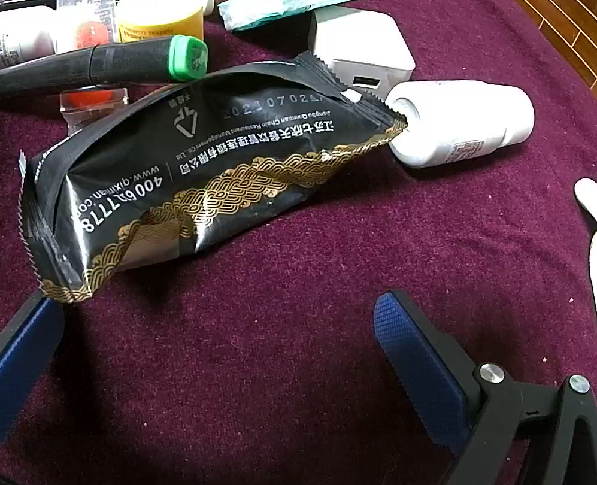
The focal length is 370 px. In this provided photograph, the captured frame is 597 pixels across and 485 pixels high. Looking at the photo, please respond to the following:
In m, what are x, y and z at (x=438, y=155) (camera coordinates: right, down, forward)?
(0.054, -0.031, 0.131)

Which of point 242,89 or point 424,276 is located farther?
point 424,276

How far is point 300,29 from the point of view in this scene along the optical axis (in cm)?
18.0

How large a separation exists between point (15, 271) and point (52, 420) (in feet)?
0.178

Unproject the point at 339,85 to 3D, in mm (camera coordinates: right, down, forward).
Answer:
(15, -51, 114)

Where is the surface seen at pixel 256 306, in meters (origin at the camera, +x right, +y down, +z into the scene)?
(-0.013, 0.020, 0.115)

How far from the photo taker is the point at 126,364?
0.099 meters

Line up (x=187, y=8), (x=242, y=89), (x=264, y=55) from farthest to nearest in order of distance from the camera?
(x=264, y=55) → (x=187, y=8) → (x=242, y=89)

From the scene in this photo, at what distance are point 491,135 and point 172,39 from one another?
0.130 m

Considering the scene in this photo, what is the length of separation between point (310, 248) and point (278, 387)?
0.156 ft

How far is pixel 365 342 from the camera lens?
117 mm

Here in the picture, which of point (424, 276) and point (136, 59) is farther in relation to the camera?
point (424, 276)

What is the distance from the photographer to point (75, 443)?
8.5cm

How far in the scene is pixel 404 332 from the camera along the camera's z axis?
0.097 m

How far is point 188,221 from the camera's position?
10.1 centimetres

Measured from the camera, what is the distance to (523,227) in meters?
0.148

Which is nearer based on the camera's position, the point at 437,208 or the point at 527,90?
the point at 437,208

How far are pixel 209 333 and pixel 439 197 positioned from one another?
0.104 metres

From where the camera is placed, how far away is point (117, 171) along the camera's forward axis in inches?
3.28

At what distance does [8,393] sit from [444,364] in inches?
4.01

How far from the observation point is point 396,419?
0.353ft

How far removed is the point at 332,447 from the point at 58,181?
10.9 cm

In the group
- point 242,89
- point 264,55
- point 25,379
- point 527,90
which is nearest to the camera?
point 25,379
